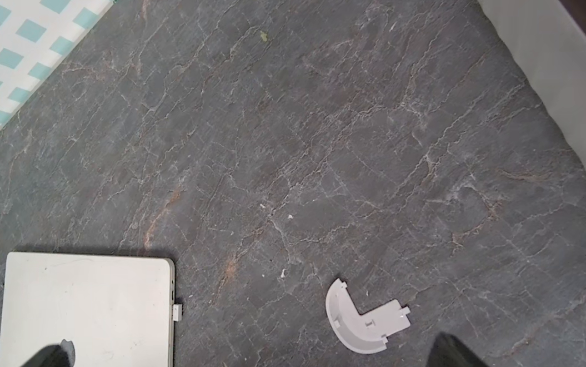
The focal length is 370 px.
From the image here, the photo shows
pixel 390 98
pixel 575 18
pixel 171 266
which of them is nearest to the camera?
pixel 575 18

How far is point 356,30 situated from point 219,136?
0.537 ft

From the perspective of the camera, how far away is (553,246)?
27.1cm

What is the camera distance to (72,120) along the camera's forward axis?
1.595 ft

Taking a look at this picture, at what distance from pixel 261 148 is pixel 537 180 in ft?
0.705

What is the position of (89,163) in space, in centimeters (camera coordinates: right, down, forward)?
(-27.3, -2.6, 46.4)

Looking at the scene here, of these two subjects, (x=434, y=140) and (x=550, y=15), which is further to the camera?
(x=434, y=140)

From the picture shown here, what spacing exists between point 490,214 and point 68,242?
475 mm

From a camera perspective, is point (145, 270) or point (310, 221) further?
point (145, 270)

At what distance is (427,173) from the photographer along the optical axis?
0.996 ft

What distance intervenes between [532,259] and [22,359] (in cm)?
58.3

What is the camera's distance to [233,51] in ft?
1.277

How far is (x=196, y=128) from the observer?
39.8 cm

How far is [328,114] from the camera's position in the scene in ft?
1.115

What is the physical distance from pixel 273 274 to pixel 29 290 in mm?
368

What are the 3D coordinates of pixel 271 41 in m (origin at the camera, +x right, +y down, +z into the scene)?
(-0.024, -0.134, 0.372)

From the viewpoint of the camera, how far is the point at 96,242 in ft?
1.453

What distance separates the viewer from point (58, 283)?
447 mm

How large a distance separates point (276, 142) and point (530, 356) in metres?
0.235

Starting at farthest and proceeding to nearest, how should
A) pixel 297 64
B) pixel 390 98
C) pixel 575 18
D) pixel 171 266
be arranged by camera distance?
pixel 171 266
pixel 297 64
pixel 390 98
pixel 575 18

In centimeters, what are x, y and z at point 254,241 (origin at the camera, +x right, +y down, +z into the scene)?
(-3.9, 5.0, 35.5)

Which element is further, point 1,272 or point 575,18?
point 1,272

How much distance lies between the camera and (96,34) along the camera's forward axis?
1.595 feet
